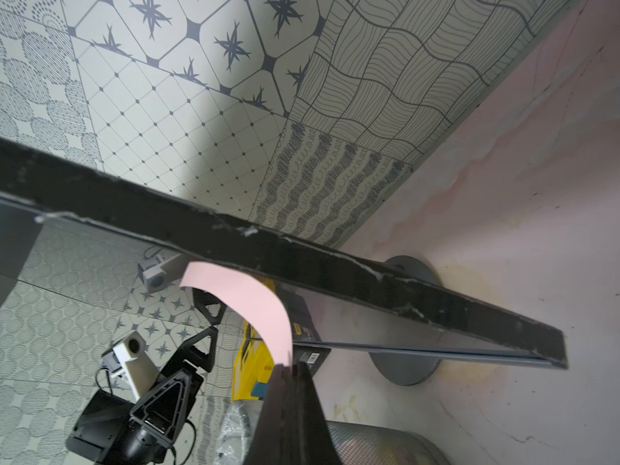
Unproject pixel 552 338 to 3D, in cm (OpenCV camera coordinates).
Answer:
(12.0, 4.9, 14.3)

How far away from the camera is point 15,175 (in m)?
0.059

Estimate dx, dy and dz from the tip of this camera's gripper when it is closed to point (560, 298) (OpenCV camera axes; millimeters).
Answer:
(260, 14, 194)

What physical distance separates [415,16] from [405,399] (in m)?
0.527

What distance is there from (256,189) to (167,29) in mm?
316

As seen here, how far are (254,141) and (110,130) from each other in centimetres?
27.6

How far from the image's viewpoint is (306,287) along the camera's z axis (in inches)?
3.49

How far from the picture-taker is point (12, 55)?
354mm

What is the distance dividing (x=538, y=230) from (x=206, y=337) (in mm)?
499

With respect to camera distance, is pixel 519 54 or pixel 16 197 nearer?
pixel 16 197

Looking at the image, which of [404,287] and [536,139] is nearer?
[404,287]

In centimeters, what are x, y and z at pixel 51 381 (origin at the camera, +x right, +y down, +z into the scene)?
(-78.4, 41.9, 72.6)

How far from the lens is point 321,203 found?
0.645 metres

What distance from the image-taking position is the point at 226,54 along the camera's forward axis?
1.228ft

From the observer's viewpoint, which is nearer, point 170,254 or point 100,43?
point 170,254

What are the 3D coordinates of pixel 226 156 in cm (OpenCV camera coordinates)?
(-17.4, -14.7, 52.1)

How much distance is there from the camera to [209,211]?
8.0cm

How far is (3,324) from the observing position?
0.734 meters

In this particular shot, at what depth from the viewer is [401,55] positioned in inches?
15.40

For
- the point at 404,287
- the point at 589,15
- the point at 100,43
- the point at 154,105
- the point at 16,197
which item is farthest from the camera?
the point at 154,105

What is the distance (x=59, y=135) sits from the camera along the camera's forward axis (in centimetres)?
46.5

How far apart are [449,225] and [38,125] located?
2.481ft

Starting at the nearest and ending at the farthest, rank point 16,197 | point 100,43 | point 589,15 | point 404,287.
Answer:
1. point 16,197
2. point 404,287
3. point 589,15
4. point 100,43

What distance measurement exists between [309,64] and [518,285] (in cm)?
38.8

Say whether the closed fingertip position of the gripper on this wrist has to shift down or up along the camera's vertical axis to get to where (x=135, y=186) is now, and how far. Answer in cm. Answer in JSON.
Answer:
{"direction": "up", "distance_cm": 6.1}

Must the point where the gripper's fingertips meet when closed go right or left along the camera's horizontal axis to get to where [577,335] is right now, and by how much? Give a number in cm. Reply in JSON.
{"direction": "right", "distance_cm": 26.0}

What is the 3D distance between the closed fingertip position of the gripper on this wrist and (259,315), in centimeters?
2.3
